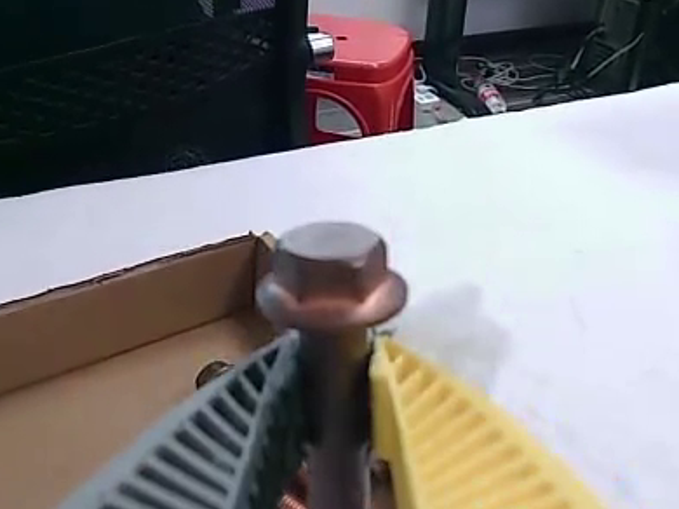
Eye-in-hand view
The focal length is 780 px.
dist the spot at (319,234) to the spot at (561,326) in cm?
28.4 cm
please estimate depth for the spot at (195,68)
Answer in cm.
79.3 cm
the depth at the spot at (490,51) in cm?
230.2 cm
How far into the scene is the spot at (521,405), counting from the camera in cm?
33.6 cm
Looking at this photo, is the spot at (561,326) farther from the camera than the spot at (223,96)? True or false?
false
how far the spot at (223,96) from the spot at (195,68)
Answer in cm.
4.8 cm
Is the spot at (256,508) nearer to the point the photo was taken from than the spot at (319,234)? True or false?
true
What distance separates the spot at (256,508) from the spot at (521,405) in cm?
25.6 cm
